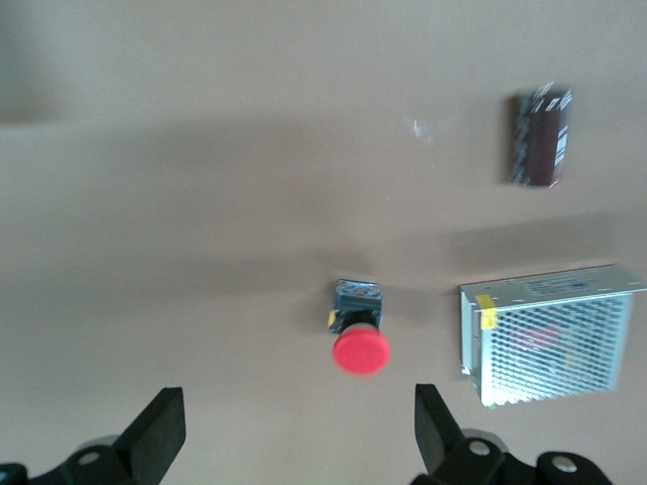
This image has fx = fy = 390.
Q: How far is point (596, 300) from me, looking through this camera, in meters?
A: Somewhere near 0.286 m.
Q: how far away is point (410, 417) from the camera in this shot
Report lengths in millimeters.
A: About 387 mm.
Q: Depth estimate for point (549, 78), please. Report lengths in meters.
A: Roughly 0.256 m from the viewpoint.
